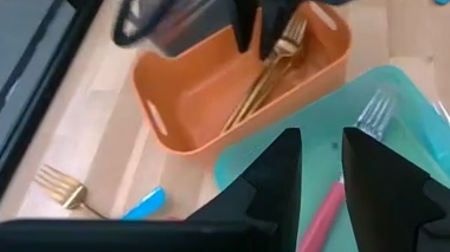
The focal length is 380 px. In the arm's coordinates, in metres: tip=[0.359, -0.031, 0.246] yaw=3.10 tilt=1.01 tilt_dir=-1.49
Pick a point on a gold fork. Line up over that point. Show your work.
Gold fork: at (63, 186)
Going straight down, the gripper lands: below the picture
Offset right in the picture ≈ -0.307 m
Offset up in the picture ≈ 0.105 m
Picture right, in the arm's axes = (cos(yaw), sin(yaw)) = (cos(3.10), sin(3.10)) = (-0.999, 0.042)
Picture up, in the arm's axes = (-sin(yaw), cos(yaw)) = (-0.042, -0.999)
Move = offset right × picture right + offset up × picture up = -0.307 × (-0.999, 0.042) + 0.105 × (-0.042, -0.999) = (0.302, -0.118) m
Target = tip + move = (0.359, -0.031) + (0.302, -0.118) = (0.661, -0.149) m
Length of the move = √(0.302² + (-0.118)²) = 0.324 m
Lined up before moving (within 0.02 m)? 0.324 ≥ 0.02, so no
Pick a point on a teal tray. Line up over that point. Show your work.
Teal tray: at (418, 136)
Going straight down, the gripper lands: below the picture
Offset right in the picture ≈ 0.072 m
Offset up in the picture ≈ 0.123 m
Picture right, in the arm's axes = (cos(yaw), sin(yaw)) = (cos(3.10), sin(3.10)) = (-0.999, 0.042)
Picture up, in the arm's axes = (-sin(yaw), cos(yaw)) = (-0.042, -0.999)
Move = offset right × picture right + offset up × picture up = 0.072 × (-0.999, 0.042) + 0.123 × (-0.042, -0.999) = (-0.077, -0.120) m
Target = tip + move = (0.359, -0.031) + (-0.077, -0.120) = (0.282, -0.151) m
Length of the move = √((-0.077)² + (-0.120)²) = 0.143 m
Lined up before moving (within 0.02 m)? 0.143 ≥ 0.02, so no
